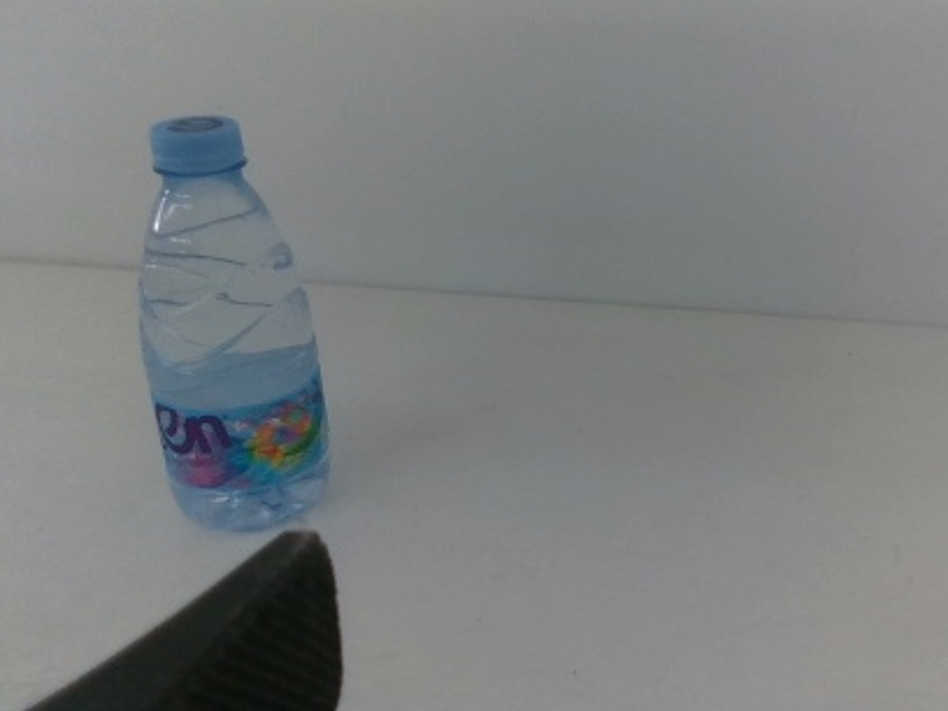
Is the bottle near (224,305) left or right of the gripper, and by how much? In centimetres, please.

Left by 15.0 cm.

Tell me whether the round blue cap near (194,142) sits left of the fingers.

Yes.

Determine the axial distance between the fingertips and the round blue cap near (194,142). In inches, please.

11.0 in.

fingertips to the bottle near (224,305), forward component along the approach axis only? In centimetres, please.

27.4 cm.

